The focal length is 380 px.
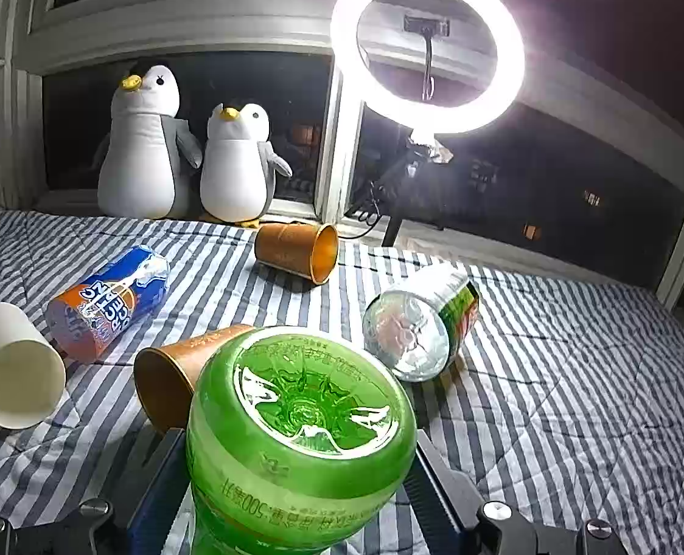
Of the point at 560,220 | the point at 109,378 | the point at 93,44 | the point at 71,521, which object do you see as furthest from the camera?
the point at 560,220

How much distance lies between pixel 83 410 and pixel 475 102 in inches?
22.26

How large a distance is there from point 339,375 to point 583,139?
77.4cm

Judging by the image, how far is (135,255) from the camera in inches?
12.72

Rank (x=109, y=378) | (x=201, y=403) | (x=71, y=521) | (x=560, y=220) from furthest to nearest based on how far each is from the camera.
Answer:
(x=560, y=220)
(x=109, y=378)
(x=201, y=403)
(x=71, y=521)

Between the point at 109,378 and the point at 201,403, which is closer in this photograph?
the point at 201,403

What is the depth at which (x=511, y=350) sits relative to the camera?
15.38 inches

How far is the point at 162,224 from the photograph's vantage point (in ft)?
1.768

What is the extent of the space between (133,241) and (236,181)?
0.186 metres

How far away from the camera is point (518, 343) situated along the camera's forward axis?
411 mm

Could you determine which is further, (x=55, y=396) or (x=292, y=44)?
(x=292, y=44)

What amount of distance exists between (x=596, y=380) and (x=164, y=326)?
0.489 m

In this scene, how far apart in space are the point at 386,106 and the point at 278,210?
27.4cm

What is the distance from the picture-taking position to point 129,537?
56mm

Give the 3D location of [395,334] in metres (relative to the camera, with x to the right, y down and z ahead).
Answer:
(0.046, 0.048, 0.314)

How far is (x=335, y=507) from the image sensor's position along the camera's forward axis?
7.5 centimetres

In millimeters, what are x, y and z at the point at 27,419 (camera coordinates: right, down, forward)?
(-230, 96, 188)

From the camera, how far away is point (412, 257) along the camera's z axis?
556 mm

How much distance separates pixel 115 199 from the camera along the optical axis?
1.773 ft

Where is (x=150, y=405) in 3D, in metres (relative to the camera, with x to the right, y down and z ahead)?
(-0.132, 0.086, 0.224)

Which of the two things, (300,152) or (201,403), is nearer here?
(201,403)

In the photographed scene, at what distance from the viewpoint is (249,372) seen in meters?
0.094

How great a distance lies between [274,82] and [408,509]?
2.152 feet
